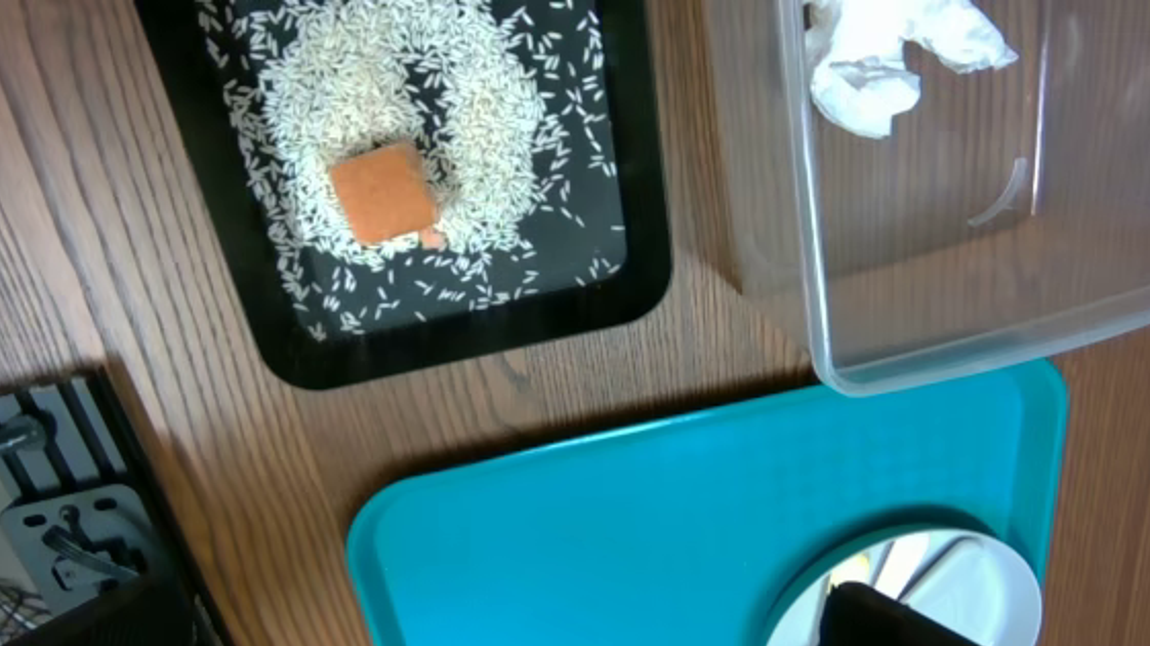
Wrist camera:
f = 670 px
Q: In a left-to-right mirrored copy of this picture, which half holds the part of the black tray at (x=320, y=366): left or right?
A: Right
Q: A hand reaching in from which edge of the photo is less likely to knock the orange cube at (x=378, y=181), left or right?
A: Right
